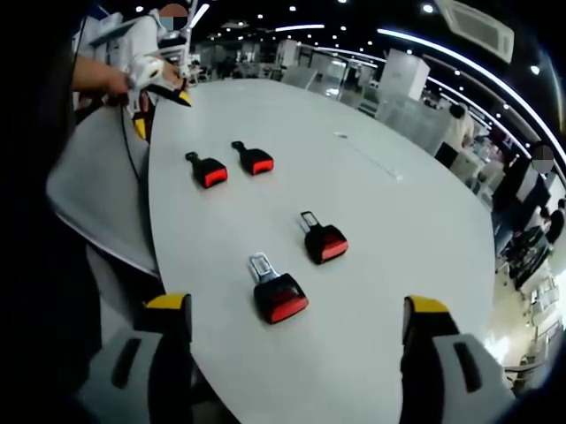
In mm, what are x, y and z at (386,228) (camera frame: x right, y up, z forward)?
(185, -23, 320)

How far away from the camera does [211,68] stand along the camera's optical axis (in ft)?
11.636

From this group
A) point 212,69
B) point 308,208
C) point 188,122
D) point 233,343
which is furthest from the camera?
point 212,69

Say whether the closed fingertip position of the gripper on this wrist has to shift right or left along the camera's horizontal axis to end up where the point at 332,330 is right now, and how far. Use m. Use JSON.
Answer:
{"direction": "right", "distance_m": 0.048}

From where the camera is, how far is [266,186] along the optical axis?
34.3 centimetres

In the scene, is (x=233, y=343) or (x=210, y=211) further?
(x=210, y=211)

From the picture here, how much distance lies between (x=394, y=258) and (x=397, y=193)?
0.684 ft

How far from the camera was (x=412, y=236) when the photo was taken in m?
0.319

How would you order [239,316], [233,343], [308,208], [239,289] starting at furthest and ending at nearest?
1. [308,208]
2. [239,289]
3. [239,316]
4. [233,343]

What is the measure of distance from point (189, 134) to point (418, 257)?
2.125ft

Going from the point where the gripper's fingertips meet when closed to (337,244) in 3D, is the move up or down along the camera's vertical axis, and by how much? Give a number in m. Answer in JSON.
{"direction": "up", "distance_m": 0.024}

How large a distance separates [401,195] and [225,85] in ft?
4.682

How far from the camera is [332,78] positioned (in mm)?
4475

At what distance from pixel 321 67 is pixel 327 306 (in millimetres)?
6408

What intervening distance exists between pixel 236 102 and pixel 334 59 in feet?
18.603

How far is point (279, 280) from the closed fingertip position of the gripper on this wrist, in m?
0.075

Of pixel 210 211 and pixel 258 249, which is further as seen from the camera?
pixel 210 211

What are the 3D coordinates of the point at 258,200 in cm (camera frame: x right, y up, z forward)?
(-5.2, 2.7, 31.5)

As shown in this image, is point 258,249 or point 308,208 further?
point 308,208

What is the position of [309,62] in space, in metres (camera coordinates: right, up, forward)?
(0.662, 4.907, 4.447)

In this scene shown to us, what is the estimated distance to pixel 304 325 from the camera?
0.624 feet

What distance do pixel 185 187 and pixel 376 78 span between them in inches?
228.78

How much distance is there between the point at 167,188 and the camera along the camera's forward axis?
0.981 ft

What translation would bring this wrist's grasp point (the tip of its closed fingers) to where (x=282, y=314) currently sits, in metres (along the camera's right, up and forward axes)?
(-0.011, -0.042, 0.051)

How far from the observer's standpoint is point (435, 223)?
367 millimetres

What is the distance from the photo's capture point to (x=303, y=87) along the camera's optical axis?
1395mm

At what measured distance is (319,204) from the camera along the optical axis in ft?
1.090
